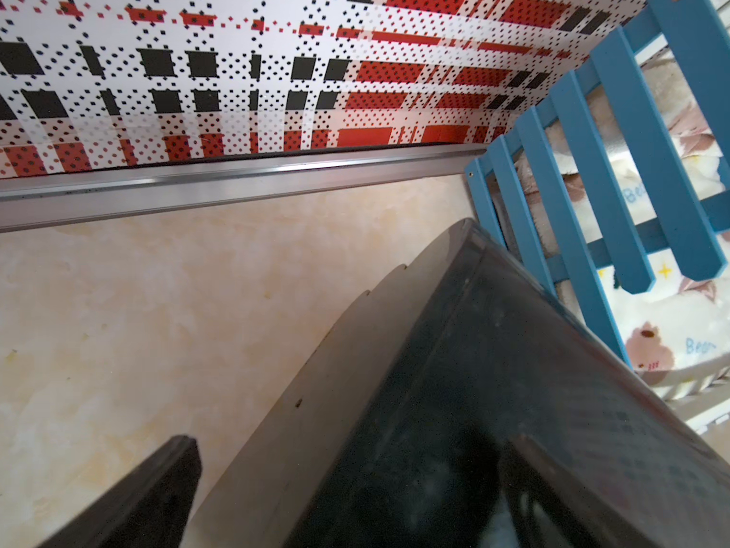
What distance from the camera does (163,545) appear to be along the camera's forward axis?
8.1 centimetres

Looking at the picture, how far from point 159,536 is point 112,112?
0.942 feet

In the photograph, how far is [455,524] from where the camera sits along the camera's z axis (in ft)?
0.284

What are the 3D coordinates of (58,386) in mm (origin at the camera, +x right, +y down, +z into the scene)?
(-205, 71, 204)

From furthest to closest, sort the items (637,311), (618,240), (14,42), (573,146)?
(637,311), (573,146), (618,240), (14,42)

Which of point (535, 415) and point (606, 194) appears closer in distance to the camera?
point (535, 415)

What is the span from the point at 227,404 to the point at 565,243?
303mm

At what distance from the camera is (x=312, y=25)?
9.41 inches

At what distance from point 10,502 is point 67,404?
0.054 metres

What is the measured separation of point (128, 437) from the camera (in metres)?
0.211

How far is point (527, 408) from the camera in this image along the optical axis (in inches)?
4.17

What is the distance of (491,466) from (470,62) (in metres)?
0.351

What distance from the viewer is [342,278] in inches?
11.88

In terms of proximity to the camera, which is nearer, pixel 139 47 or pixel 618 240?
pixel 139 47

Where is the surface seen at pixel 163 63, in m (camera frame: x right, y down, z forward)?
(-0.147, -0.143, 0.226)

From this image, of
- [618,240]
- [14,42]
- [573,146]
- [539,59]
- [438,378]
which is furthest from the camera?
[539,59]

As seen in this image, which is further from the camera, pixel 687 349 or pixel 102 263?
pixel 687 349

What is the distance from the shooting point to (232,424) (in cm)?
23.6

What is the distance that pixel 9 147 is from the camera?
230 millimetres

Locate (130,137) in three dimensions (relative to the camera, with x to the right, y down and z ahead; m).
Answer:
(-0.201, -0.109, 0.264)

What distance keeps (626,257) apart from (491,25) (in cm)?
21.6

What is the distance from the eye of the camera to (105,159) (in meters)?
0.265

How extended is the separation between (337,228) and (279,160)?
0.094m
